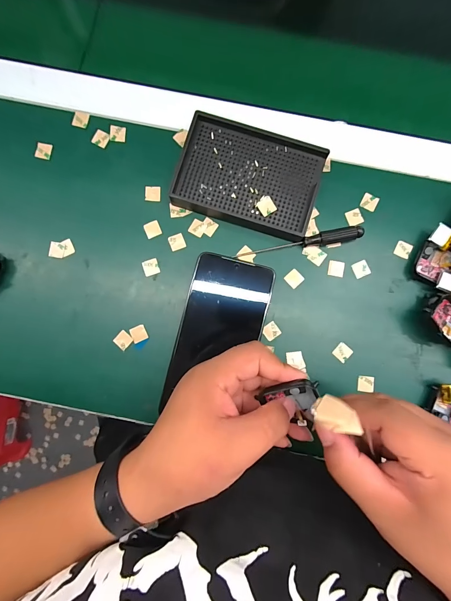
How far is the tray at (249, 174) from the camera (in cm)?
29.5
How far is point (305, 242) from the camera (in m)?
0.287
